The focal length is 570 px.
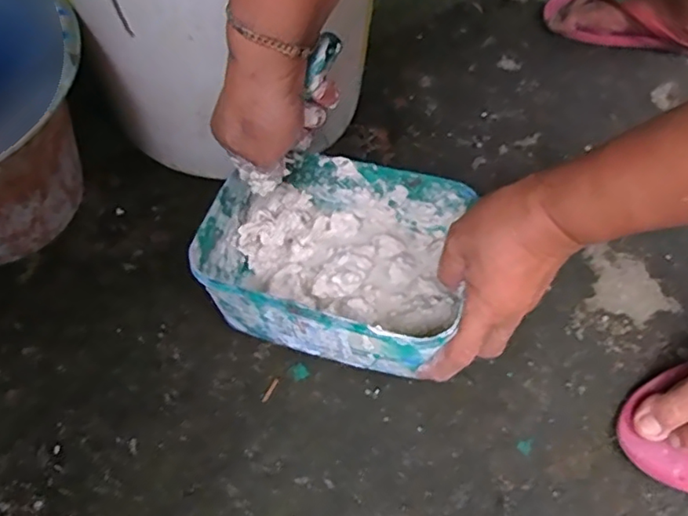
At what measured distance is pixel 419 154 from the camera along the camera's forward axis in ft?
1.96

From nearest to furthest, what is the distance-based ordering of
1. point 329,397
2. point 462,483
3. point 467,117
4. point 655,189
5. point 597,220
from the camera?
point 655,189
point 597,220
point 462,483
point 329,397
point 467,117

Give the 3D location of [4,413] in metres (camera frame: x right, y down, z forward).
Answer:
(-0.260, 0.119, 0.440)

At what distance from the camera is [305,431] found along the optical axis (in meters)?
0.42

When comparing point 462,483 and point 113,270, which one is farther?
point 113,270

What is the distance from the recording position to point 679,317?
474 millimetres

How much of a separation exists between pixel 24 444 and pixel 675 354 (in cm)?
50.0

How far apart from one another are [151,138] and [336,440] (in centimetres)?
33.4

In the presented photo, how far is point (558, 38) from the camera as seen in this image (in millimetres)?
708

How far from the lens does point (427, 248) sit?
1.534 ft

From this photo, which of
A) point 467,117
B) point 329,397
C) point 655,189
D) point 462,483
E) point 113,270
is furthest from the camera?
point 467,117

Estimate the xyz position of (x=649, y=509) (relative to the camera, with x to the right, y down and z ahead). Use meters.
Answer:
(0.206, 0.170, 0.388)

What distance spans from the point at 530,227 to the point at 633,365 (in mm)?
183

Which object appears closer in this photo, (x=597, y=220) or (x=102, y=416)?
(x=597, y=220)

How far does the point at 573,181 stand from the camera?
0.32m

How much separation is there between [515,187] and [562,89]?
1.181 feet

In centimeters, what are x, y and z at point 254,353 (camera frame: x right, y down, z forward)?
(-7.1, 7.6, 45.8)

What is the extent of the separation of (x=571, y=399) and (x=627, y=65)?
43.4cm

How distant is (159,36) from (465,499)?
1.299 ft

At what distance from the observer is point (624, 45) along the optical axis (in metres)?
0.69

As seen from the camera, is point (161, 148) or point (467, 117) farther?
point (467, 117)

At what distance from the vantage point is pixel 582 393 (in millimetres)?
433

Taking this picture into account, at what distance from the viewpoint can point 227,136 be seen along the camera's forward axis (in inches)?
14.39
